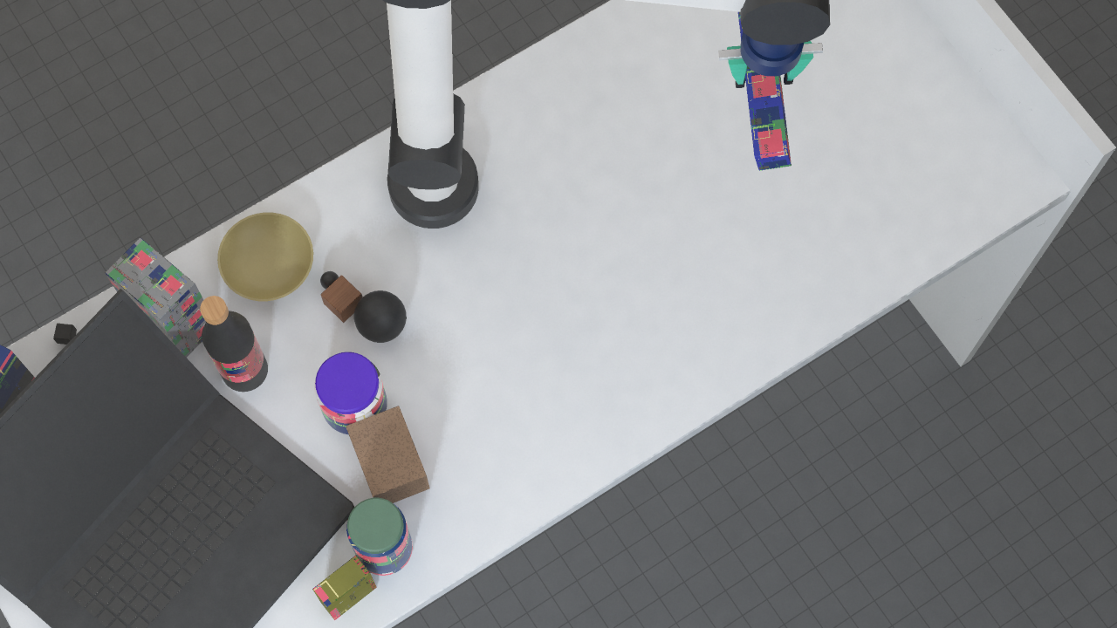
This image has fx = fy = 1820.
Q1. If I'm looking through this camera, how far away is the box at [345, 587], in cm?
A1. 215

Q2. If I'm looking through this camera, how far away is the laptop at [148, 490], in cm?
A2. 227

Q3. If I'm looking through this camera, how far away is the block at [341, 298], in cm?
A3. 233

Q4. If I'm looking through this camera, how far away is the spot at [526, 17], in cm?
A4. 332

